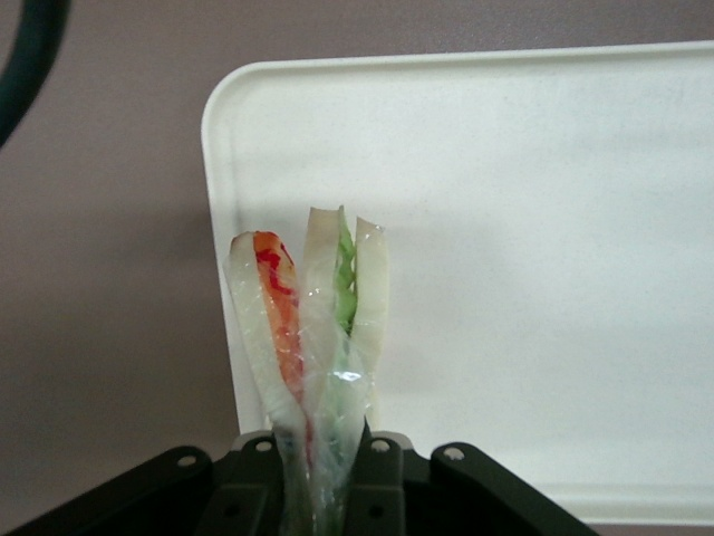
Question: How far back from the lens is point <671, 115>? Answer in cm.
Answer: Approximately 21.0 centimetres.

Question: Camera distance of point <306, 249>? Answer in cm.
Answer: 15.5 centimetres.

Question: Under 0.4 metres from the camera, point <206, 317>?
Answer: yes

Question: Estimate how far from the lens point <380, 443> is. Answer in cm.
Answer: 11.8 centimetres, roughly.

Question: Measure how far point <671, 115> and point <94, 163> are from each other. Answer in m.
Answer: About 0.297 metres.

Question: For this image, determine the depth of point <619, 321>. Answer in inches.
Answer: Approximately 9.4 inches.

